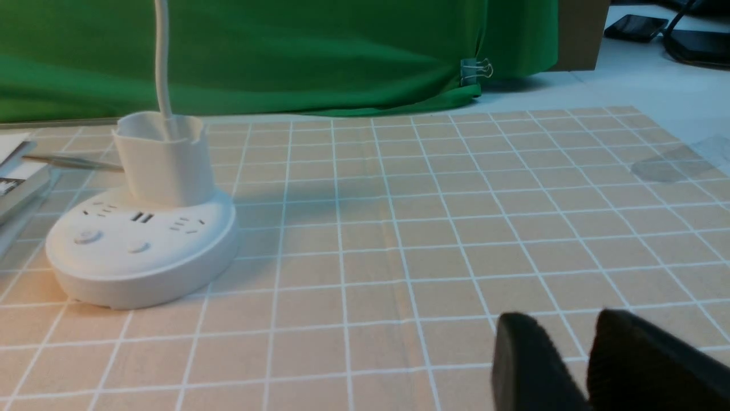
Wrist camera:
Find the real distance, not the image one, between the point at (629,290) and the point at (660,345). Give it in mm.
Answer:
Best guess: 306 mm.
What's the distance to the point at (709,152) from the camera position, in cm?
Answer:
About 55.8 cm.
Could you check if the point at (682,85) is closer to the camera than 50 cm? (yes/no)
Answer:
No.
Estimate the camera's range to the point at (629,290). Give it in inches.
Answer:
Maybe 14.7 in.
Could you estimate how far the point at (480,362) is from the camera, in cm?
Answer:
Estimated at 31.8 cm.
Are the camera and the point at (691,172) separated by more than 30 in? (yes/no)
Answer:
No.
